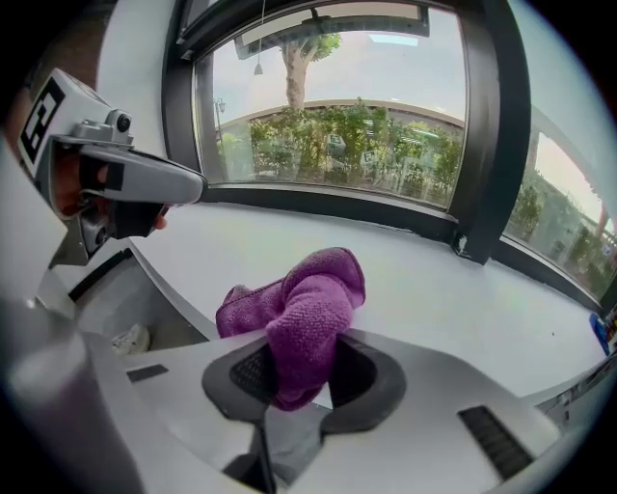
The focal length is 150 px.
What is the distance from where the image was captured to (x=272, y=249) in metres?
0.233

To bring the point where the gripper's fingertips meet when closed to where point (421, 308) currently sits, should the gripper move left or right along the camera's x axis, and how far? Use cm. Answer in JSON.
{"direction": "right", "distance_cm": 13.6}

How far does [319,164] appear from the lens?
1.165ft

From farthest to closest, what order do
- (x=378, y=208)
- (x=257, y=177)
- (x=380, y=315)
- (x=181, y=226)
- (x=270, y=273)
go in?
(x=257, y=177)
(x=181, y=226)
(x=378, y=208)
(x=270, y=273)
(x=380, y=315)

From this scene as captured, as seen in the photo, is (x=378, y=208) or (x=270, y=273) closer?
(x=270, y=273)

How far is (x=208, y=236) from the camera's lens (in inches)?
10.85

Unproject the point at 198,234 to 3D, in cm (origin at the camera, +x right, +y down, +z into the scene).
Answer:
(-25.0, -3.6, 28.4)

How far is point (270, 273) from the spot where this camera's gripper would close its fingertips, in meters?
0.097

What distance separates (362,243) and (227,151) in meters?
0.572

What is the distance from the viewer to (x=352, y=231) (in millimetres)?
272

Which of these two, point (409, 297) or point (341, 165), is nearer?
point (409, 297)

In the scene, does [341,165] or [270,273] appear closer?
[270,273]

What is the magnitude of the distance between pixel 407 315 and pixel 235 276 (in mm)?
215

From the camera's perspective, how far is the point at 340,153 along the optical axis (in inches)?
12.63

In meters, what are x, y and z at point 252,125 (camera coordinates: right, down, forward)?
(-0.177, -0.394, 0.360)

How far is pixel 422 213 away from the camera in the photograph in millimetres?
236

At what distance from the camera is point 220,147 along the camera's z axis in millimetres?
443

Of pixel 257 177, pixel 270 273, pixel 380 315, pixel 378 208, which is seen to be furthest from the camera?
pixel 257 177

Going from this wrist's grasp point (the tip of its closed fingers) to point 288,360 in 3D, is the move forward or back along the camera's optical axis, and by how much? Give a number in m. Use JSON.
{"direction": "back", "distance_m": 0.044}

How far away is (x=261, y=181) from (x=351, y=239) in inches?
14.44

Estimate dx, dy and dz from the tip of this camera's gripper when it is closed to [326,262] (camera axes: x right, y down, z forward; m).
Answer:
(0.021, -0.044, 0.003)

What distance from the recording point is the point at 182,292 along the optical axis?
0.525 ft

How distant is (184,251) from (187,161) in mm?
458

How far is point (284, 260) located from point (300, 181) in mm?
284

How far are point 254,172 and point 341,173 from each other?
0.955 feet

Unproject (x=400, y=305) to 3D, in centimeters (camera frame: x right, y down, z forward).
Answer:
(10.3, 6.1, 14.2)

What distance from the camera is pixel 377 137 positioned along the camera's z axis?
10.51 inches
